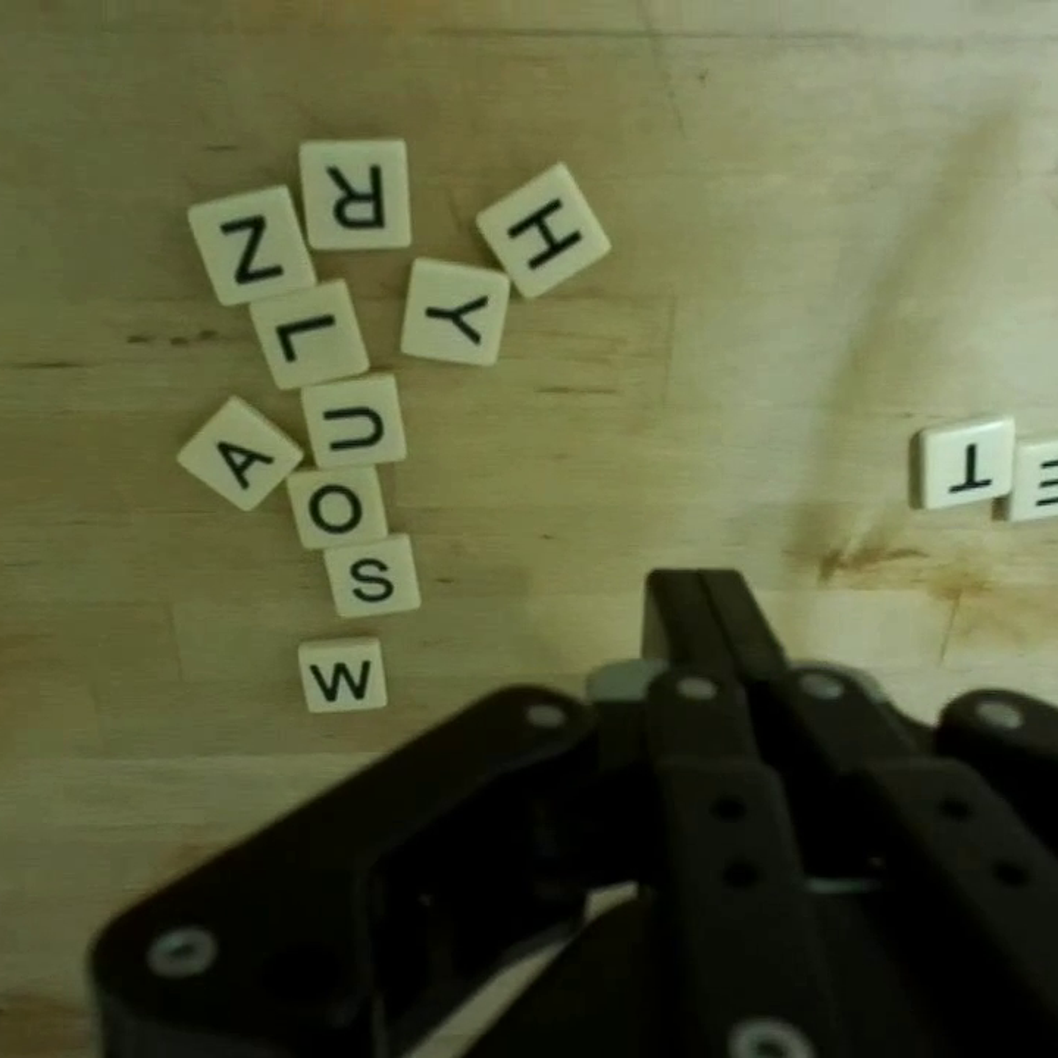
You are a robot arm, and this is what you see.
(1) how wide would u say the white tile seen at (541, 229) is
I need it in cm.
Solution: 1.9
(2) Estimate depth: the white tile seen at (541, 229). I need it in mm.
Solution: 197
